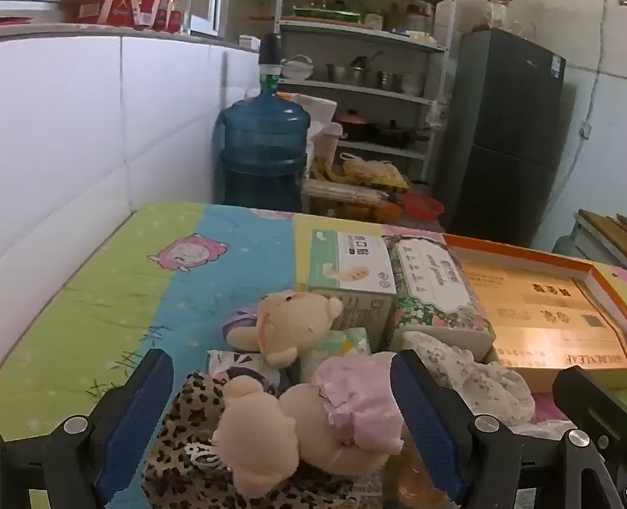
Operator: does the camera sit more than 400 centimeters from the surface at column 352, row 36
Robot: No.
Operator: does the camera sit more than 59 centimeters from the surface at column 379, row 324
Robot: No.
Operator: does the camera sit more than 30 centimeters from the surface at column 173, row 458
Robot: No.
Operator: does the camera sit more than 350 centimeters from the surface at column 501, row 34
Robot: No.
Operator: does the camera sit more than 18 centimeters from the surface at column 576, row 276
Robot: Yes.
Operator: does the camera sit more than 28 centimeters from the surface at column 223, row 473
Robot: No.
